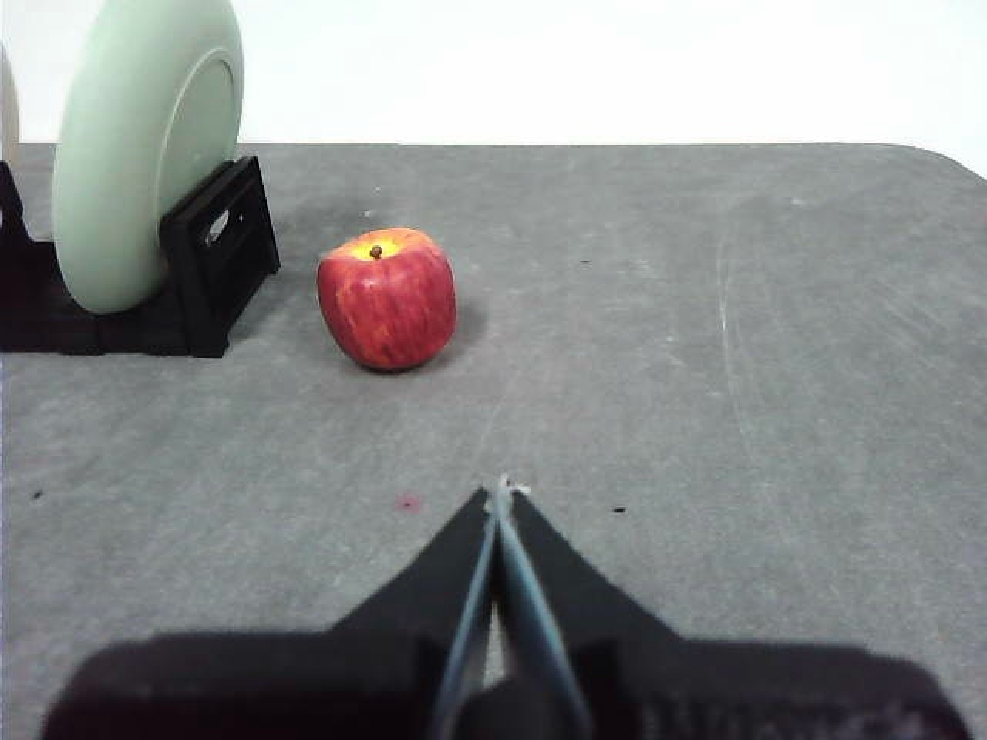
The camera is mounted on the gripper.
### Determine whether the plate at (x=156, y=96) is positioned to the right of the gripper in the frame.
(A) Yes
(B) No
B

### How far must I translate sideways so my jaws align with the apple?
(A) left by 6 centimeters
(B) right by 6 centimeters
A

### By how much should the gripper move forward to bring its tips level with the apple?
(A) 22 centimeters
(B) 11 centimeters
A

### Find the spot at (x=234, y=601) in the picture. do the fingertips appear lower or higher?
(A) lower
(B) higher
B

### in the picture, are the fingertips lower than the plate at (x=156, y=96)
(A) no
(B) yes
B

